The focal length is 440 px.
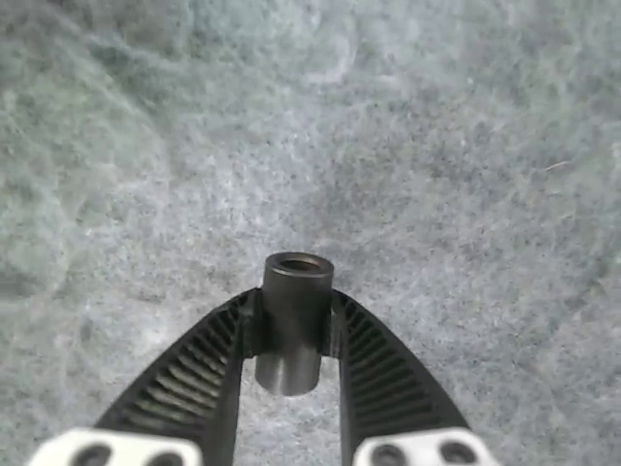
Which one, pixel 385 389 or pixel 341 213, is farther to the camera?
pixel 341 213

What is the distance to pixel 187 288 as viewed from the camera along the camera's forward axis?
0.150 meters

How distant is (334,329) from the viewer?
4.63 inches

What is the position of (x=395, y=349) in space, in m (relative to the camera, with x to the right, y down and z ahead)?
(0.018, 0.027, 0.102)

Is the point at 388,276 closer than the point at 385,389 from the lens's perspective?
No

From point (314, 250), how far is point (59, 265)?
8.7cm

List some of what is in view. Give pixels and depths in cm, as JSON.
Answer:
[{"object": "dark sleeve", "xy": [295, 319], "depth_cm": 11.8}]

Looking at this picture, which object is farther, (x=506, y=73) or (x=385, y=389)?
(x=506, y=73)

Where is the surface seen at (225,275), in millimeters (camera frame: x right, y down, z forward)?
(-32, 14, 149)

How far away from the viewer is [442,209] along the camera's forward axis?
141 millimetres

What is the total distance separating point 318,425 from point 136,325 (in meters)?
0.074

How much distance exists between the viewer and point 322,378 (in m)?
0.156

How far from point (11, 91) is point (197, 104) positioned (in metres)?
0.059

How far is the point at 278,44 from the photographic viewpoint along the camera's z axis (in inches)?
5.14

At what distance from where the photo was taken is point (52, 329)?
0.155 m

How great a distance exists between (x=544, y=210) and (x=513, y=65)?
46 mm

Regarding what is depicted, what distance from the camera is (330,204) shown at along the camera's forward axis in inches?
5.60

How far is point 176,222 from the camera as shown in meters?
0.145
